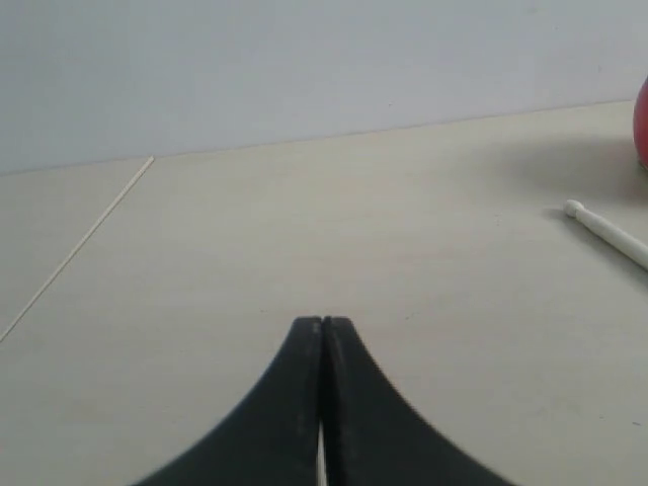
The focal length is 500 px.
How far do I need to slide sideways to line up with the drumstick? [inches]
9.4 right
How far must you still advance to be level with the drumstick? [inches] Leave out the unit.
10.5
